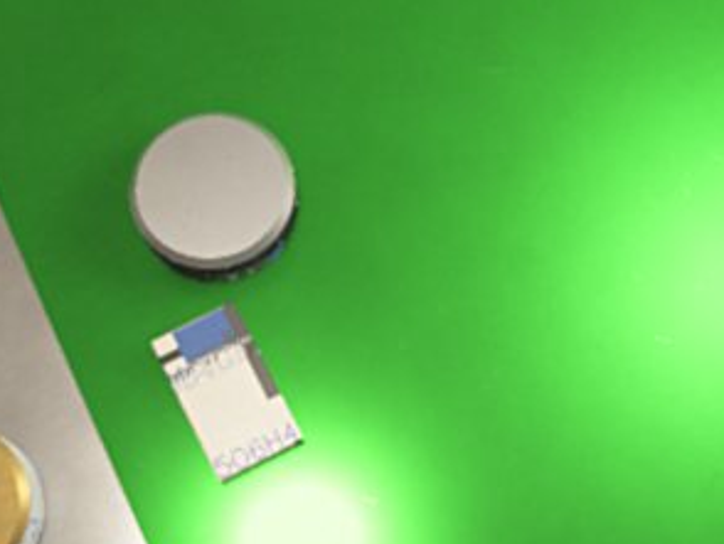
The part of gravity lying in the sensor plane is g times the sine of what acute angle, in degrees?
17 deg
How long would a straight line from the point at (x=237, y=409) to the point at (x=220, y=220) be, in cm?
10cm
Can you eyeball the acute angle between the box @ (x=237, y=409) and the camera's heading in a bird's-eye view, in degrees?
25 deg
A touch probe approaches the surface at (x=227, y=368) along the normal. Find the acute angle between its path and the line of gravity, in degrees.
0 deg
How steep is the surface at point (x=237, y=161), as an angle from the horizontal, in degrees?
0 deg
